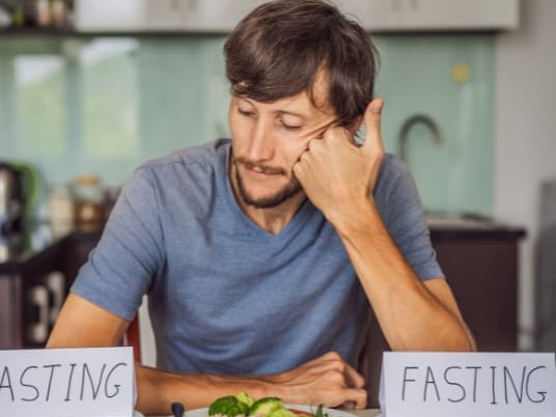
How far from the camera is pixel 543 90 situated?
4126 mm

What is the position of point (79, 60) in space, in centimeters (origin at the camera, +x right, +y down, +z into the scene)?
(-79, -59, 408)

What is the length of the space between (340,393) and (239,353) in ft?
0.94

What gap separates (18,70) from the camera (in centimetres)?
406

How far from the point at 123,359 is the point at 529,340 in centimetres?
322

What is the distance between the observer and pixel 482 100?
163 inches

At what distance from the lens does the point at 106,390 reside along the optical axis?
1.18 metres

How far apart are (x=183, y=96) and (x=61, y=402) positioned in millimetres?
3007

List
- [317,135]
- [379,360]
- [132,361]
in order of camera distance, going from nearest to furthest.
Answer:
[132,361]
[317,135]
[379,360]

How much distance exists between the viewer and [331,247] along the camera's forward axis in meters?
1.77

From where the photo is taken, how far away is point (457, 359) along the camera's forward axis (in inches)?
46.9

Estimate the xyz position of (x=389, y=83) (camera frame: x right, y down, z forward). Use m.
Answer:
(0.44, -0.49, 4.11)

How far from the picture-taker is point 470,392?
118 centimetres

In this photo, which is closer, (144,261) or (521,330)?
(144,261)

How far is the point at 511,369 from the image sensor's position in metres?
1.19

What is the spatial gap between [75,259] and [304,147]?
7.08 feet

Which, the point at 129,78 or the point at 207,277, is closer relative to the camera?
the point at 207,277

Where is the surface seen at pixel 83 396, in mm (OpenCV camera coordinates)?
(-223, 216, 1174)

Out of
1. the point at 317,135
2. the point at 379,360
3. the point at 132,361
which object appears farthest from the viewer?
the point at 379,360

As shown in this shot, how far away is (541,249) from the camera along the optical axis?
13.3 ft

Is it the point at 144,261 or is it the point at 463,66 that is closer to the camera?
the point at 144,261

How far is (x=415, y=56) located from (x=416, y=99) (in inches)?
6.6

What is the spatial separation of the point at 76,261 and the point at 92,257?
2058 millimetres
